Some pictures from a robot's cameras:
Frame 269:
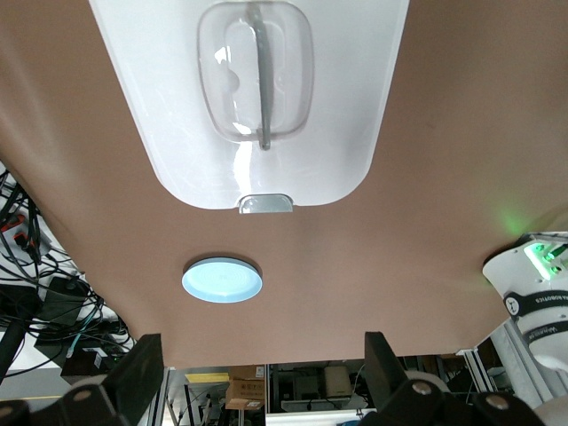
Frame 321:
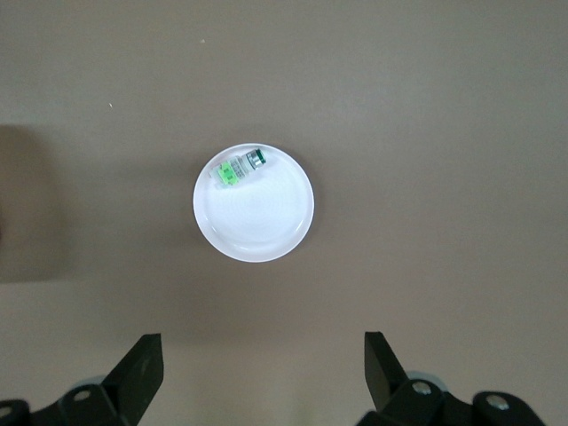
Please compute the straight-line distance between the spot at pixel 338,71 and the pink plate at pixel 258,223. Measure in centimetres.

26

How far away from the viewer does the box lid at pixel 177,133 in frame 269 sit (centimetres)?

34

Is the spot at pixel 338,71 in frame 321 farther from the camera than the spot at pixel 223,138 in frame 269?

yes

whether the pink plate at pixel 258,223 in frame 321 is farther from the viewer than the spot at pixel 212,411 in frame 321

no

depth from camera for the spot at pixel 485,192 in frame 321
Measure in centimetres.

53

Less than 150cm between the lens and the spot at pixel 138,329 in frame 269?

yes

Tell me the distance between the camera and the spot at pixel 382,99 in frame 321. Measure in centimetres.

50

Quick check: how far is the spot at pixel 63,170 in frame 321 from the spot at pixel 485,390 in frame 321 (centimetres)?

81

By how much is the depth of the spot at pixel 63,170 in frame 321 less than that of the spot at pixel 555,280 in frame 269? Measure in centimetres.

17

